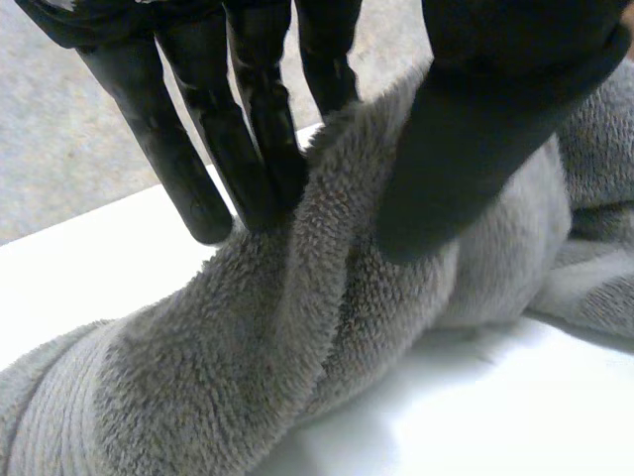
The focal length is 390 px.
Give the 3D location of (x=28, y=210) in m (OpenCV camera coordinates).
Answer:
(-0.486, -0.051, 0.647)

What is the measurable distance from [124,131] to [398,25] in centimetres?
64.4

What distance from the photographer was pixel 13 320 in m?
0.38

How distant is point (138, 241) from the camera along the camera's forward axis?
0.47 metres

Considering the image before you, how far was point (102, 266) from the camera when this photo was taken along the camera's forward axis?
1.444ft

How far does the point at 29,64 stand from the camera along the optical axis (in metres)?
0.59

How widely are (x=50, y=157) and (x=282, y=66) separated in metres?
0.45

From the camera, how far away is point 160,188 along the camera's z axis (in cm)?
69.3

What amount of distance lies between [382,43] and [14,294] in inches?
33.09

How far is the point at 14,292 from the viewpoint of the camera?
44.5 cm

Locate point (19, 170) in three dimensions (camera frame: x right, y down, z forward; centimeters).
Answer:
(-48.4, -11.6, 62.5)

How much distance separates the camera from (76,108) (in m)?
0.64

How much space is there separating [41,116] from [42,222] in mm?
176

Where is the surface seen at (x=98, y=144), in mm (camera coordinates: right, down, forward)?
(-380, -168, 668)

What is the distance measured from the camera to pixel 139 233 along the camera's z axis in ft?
1.64

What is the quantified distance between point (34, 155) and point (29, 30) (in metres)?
0.19

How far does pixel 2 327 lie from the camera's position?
1.212ft

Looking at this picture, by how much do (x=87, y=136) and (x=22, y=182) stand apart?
12.7cm
